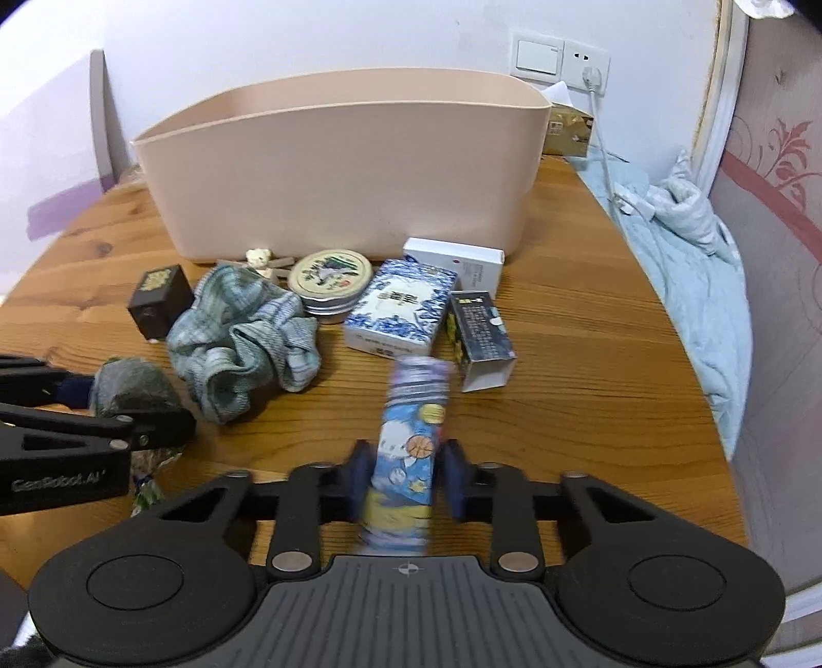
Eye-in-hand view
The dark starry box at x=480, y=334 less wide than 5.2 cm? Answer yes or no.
yes

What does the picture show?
A black robot gripper holds a long, colorful item over a wooden table with small boxes, a crumpled cloth, a round tin and a large beige bin, while another robot arm reaches in from the left.

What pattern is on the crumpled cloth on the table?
Checked

